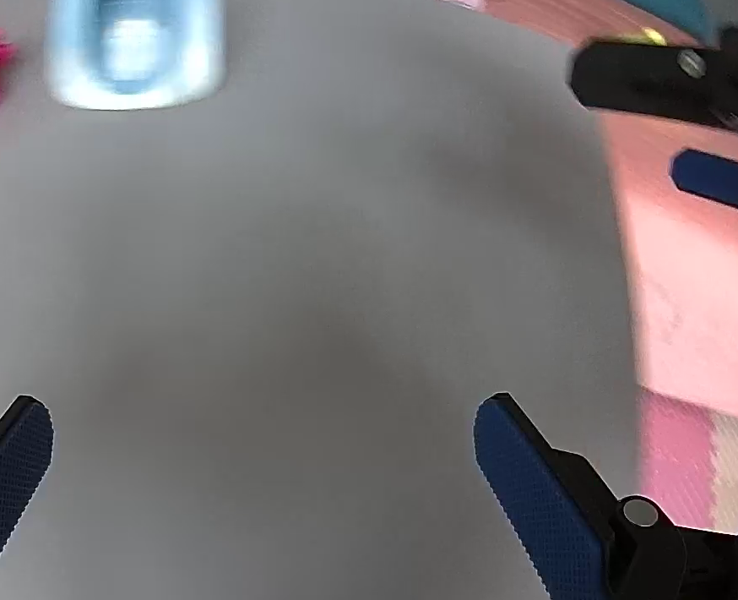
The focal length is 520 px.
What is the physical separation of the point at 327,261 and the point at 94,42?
0.155 meters

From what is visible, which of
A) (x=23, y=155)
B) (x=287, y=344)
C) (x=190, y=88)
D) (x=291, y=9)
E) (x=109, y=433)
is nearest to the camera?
(x=109, y=433)

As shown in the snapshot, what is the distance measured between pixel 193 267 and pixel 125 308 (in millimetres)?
28

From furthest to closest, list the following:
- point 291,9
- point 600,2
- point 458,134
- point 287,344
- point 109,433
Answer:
1. point 600,2
2. point 291,9
3. point 458,134
4. point 287,344
5. point 109,433

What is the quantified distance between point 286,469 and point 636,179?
2.724ft

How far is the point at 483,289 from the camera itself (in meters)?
0.196

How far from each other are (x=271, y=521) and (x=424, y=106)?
8.38 inches

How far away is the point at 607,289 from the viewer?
212 mm

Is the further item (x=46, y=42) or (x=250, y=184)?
(x=46, y=42)

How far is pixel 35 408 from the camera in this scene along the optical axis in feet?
0.288

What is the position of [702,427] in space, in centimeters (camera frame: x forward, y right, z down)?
(107.4, 84.0, 31.5)

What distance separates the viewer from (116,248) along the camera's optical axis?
6.70 inches

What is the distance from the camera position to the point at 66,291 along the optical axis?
0.156m

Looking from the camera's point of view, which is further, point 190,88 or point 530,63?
point 530,63

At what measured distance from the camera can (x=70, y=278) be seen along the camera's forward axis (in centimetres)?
15.9

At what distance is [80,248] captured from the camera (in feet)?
0.546

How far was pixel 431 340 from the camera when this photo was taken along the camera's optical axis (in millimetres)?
178

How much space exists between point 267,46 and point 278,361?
0.650ft

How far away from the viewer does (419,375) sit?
0.169 metres

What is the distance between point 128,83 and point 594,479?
0.239 metres

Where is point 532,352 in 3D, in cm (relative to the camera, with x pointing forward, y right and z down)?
(18.4, 6.0, 1.9)

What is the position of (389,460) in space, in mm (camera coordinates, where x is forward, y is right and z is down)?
(151, 7, 47)

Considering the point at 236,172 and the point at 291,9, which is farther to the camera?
the point at 291,9
